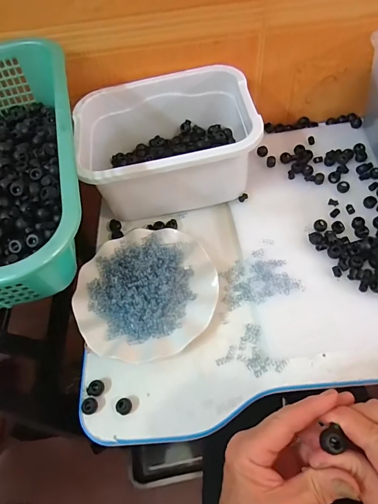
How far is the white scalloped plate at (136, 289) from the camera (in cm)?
45.6
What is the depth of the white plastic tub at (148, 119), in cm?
52.9
